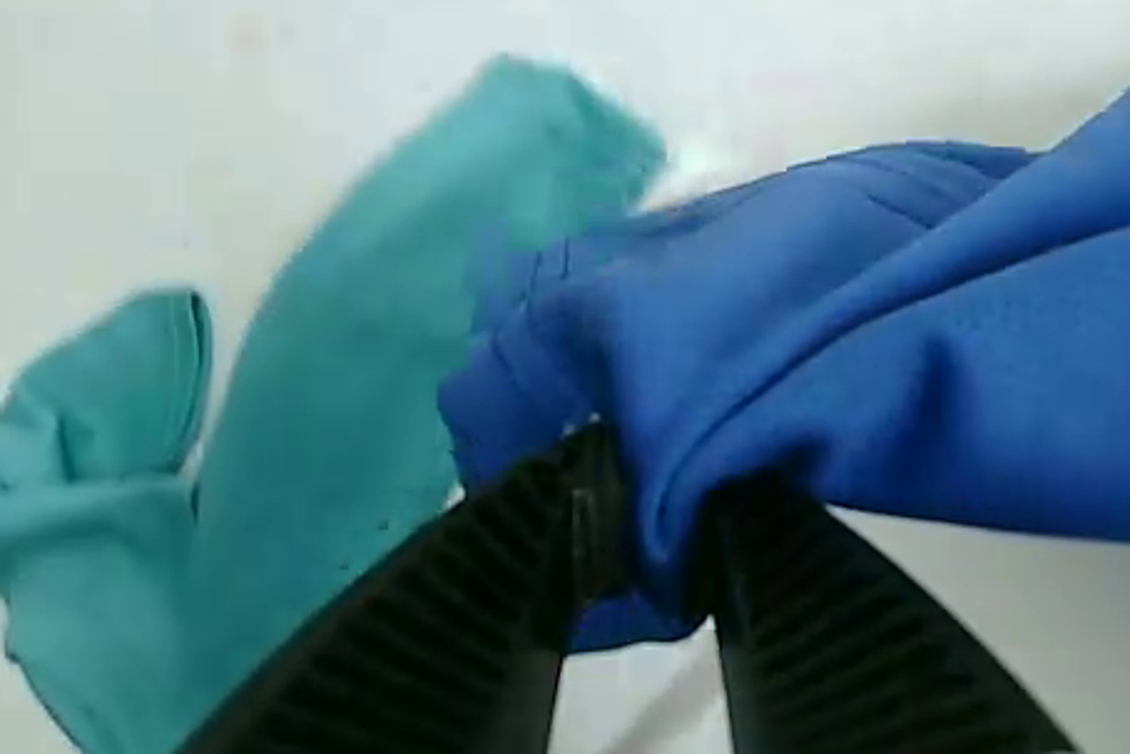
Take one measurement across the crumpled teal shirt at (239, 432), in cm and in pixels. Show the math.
Real span: about 26.0 cm
Endpoints: (5, 646), (606, 98)
Span in the image = sqrt((606 - 5)^2 + (646 - 98)^2) = 813 px
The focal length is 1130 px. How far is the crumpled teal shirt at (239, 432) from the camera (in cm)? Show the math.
Depth = focal length * real span / span in the image = 1130 * 26.0 / 813 = 36.1 cm
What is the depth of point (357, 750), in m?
0.083
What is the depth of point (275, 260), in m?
0.359
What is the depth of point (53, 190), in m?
0.385
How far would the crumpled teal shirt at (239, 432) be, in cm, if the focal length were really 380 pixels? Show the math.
Depth = focal length * real span / span in the image = 380 * 26.0 / 813 = 12.2 cm
